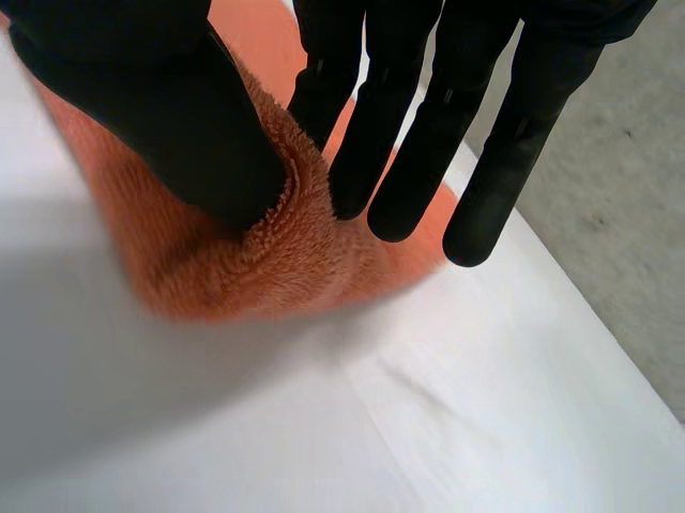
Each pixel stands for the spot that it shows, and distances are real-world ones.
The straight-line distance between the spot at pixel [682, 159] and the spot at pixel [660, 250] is 4.5 in.
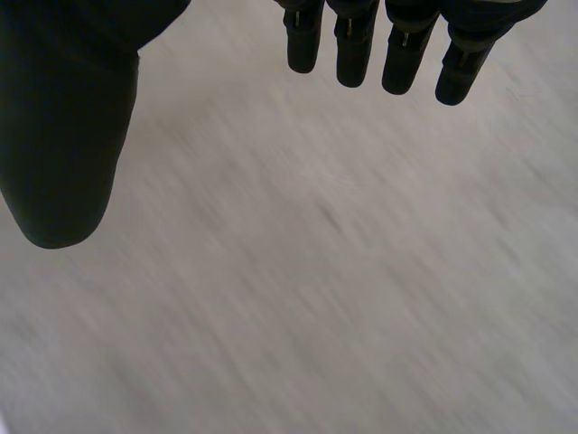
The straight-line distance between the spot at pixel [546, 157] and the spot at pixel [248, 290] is 25.3 in.
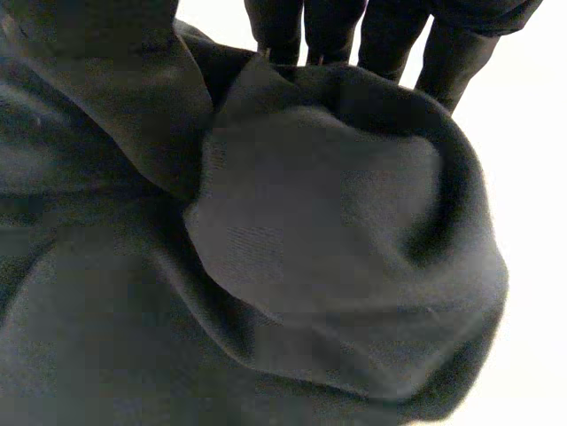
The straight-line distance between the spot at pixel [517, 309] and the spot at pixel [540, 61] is 16.5 in.
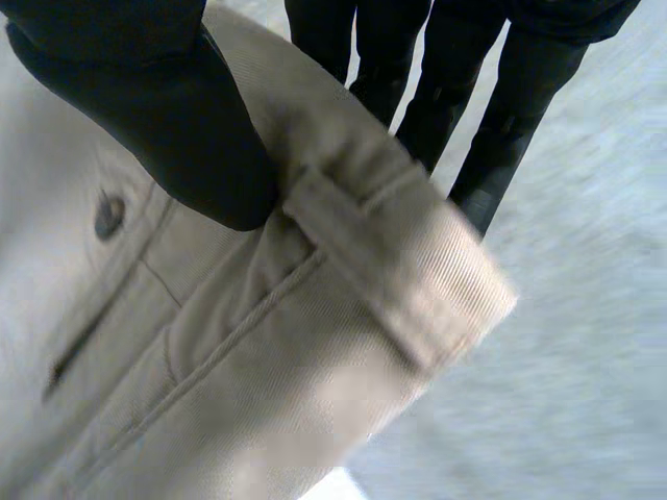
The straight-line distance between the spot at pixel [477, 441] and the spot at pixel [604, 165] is 17.5 in.
